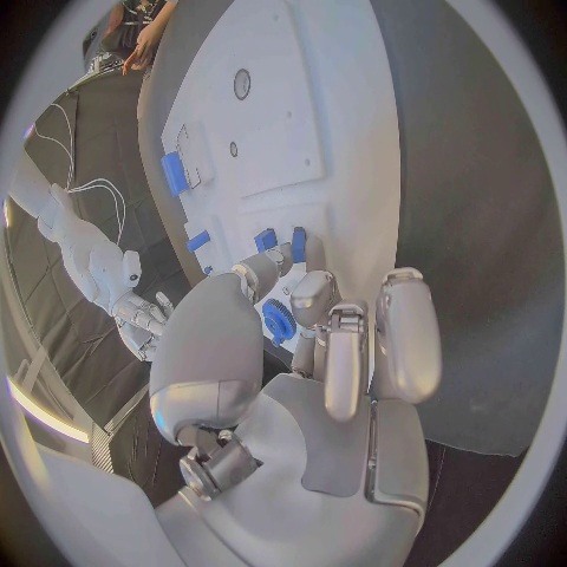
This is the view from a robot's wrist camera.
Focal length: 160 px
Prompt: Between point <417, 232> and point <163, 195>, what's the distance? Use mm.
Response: around 567 millimeters

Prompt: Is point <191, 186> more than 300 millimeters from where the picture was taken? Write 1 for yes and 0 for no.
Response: 0

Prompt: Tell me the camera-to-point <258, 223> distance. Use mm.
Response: around 165 millimeters

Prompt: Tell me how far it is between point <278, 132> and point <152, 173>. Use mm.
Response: around 521 millimeters

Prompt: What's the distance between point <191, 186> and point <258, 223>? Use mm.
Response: around 120 millimeters

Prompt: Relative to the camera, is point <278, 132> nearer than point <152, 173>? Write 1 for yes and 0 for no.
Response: 1

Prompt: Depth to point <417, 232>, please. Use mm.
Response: around 87 millimeters

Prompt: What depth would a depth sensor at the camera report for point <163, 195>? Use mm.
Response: around 371 millimeters

